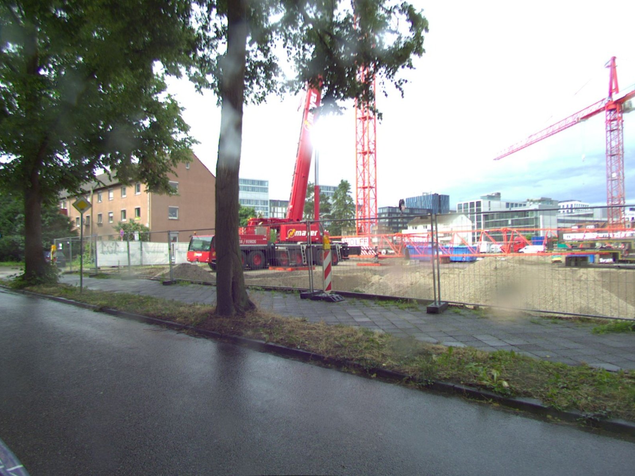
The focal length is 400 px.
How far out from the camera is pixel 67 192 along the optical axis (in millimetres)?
15795

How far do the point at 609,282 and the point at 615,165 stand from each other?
214 ft

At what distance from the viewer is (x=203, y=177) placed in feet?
154

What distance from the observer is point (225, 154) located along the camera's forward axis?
7.18 m

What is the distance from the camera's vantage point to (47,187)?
1444 centimetres

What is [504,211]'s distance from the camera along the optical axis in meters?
7.52

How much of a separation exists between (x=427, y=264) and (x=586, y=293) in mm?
19899

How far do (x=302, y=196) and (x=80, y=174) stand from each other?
21404mm

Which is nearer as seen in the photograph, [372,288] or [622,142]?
[372,288]

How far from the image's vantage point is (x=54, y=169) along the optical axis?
52.9 feet

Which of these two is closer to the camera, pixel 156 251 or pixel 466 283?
pixel 466 283

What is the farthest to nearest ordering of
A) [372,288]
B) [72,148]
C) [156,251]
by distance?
1. [156,251]
2. [372,288]
3. [72,148]

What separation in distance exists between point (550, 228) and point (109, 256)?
1347 inches

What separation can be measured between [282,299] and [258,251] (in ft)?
6.17

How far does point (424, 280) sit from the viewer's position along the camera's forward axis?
2308 centimetres

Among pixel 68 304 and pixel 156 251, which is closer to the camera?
pixel 68 304

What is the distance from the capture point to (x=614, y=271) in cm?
2692

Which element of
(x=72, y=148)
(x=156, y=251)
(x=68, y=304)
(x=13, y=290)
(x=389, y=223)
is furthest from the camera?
(x=156, y=251)

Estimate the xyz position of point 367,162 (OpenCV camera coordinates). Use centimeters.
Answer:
(637, -954, 5151)

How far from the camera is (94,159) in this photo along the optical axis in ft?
57.1

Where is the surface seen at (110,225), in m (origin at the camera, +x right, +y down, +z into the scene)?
(-25.42, -1.49, 47.30)

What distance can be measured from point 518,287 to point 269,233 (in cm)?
1304

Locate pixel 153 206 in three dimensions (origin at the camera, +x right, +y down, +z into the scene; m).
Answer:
(-17.70, -3.35, 41.78)
